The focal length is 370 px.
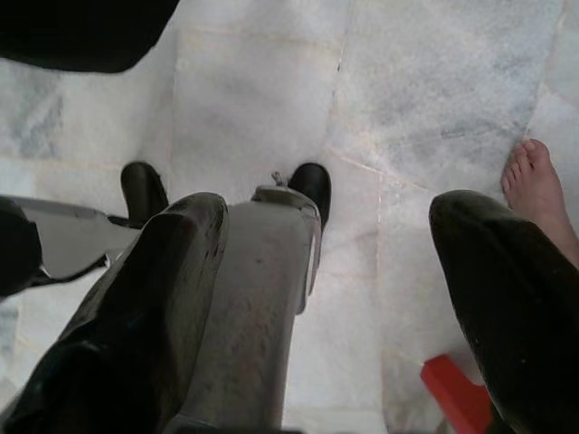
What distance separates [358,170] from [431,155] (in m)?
0.121

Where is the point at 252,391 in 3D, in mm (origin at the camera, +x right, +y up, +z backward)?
(-10, -44, -91)

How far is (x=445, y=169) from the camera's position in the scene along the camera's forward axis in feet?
1.971

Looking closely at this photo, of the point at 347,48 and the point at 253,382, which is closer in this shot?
the point at 253,382

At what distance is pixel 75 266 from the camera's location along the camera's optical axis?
37.8 cm

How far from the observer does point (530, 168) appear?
1.808ft

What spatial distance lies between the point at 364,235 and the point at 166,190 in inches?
13.59

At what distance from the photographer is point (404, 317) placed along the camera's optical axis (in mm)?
626

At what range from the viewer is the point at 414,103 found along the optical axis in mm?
593

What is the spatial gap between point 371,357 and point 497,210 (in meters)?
0.620

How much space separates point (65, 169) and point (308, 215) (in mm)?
556

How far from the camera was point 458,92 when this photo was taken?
591 millimetres

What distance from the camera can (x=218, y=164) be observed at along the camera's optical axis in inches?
24.34

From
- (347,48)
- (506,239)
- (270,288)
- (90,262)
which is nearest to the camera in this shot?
(506,239)

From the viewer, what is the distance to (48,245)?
35.3cm

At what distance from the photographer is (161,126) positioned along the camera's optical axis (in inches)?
24.51

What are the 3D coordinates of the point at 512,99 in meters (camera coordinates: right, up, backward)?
(0.361, 0.188, -0.597)

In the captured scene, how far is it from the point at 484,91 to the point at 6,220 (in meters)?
0.655

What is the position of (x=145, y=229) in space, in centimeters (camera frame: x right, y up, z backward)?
(-3.0, -0.3, -7.4)

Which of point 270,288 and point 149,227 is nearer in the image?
point 149,227

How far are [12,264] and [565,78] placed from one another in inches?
30.70

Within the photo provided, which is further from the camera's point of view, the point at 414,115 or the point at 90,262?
the point at 414,115

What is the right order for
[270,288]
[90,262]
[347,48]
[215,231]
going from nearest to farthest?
[215,231] < [270,288] < [90,262] < [347,48]
